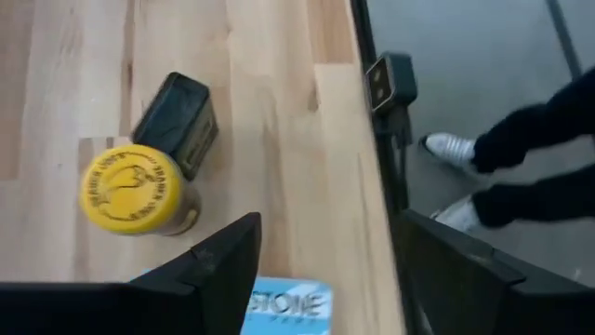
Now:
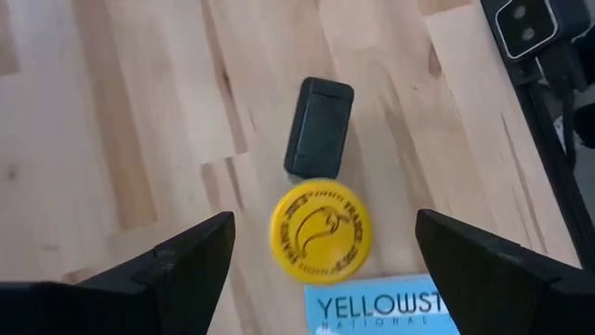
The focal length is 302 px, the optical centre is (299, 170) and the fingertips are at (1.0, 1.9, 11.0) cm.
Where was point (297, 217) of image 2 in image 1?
[111, 169]
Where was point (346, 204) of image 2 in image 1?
[157, 167]
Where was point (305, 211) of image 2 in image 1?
[120, 165]
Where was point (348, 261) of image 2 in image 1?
[144, 214]
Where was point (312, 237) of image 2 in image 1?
[118, 189]
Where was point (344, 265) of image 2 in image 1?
[139, 217]
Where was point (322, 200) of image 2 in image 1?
[137, 159]
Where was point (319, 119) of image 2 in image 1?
[173, 107]
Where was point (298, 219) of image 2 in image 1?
[112, 170]
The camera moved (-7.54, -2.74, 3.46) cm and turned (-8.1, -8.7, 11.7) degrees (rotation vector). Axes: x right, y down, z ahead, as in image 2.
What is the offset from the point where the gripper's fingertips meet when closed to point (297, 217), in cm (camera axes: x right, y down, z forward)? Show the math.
Same point in image 1: (111, 169)
Lens distortion: small
Without the rotation = (111, 169) rotated by (8.1, 8.7, -11.7) degrees = (168, 159)
Disparity in x = 168 - 297 = -129 px
Pixels from centre = 168 - 299 = -131 px
Depth = (focal length · move right - pixels from centre · move ahead) / disparity = (302 · (-7.54) - (-131) · 3.46) / (-129) = (-2277.08 - (-453.26)) / (-129) = -1823.82 / (-129) = 14.1 cm
Right of the camera = (x - centre x) · depth / focal length = (297 - 299) · 14.1 / 302 = -0.1 cm
Down from the camera = (y - centre y) · depth / focal length = (217 - 170) · 14.1 / 302 = 2.2 cm
Offset = (right, down, depth) - fingertips = (-0.1, 2.2, 14.1) - (1.0, 1.9, 11.0) = (-1.1, 0.3, 3.1) cm
Would the fingertips close on that exact spot? no
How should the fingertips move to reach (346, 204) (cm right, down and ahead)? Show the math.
Same point in image 1: (157, 167)
Lens distortion: small
Without the rotation = (157, 167) rotated by (8.1, 8.7, -11.7) degrees = (207, 149)
Disparity in x = 207 - 346 = -139 px
Pixels from centre = 207 - 299 = -92 px
Depth = (focal length · move right - pixels from centre · move ahead) / disparity = (302 · (-7.54) - (-92) · 3.46) / (-139) = (-2277.08 - (-318.32)) / (-139) = -1958.76 / (-139) = 14.1 cm
Right of the camera = (x - centre x) · depth / focal length = (346 - 299) · 14.1 / 302 = 2.2 cm
Down from the camera = (y - centre y) · depth / focal length = (204 - 170) · 14.1 / 302 = 1.6 cm
Offset = (right, down, depth) - fingertips = (2.2, 1.6, 14.1) - (1.0, 1.9, 11.0) = (1.2, -0.3, 3.1) cm
Would the fingertips close on that exact spot? no
